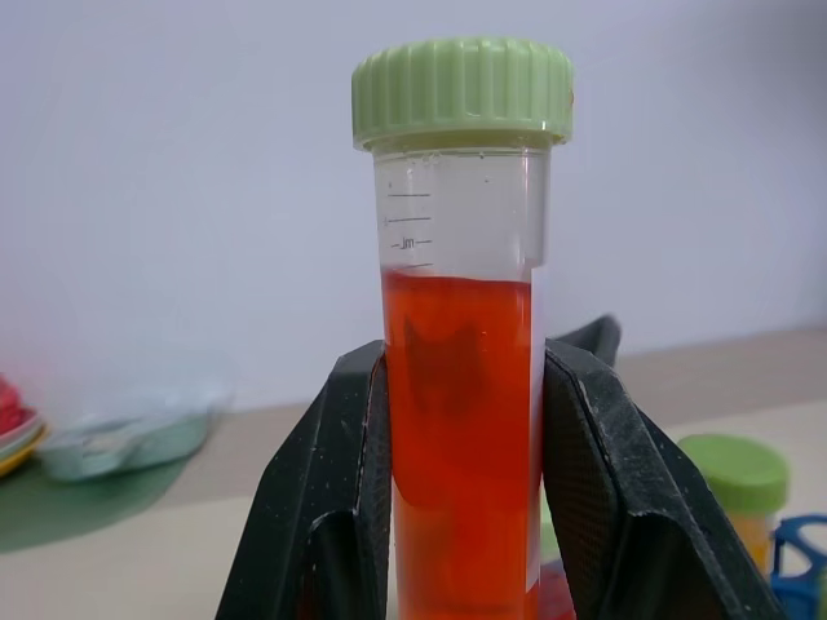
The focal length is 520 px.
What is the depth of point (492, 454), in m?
0.081
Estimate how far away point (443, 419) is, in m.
0.080
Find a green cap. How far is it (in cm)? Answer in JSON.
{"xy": [469, 83], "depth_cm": 6.5}
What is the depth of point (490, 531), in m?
0.085
